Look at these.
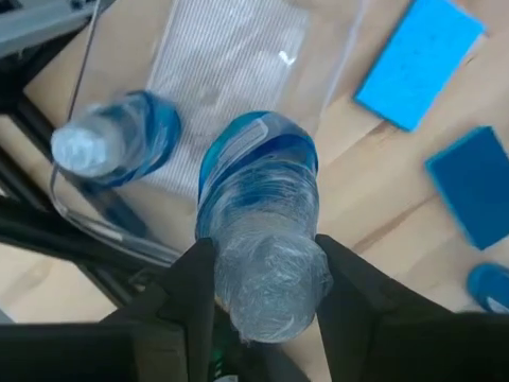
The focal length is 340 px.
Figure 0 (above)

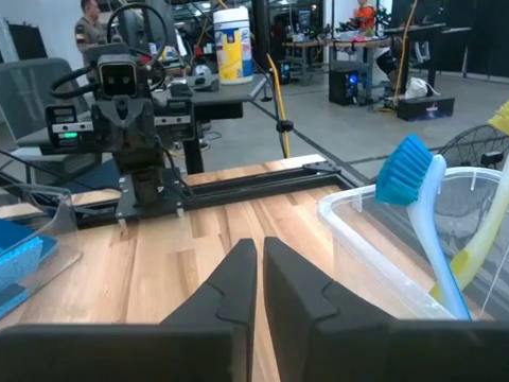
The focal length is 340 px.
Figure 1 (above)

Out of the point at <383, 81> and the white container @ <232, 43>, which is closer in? the white container @ <232, 43>
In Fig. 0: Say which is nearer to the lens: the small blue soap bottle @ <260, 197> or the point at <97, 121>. the small blue soap bottle @ <260, 197>
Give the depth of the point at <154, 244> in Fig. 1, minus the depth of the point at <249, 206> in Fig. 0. 44.1cm
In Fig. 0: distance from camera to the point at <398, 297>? around 6.9cm
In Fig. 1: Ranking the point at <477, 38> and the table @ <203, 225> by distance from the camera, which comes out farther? the point at <477, 38>
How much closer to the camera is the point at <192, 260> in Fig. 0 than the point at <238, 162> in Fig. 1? 315.9cm
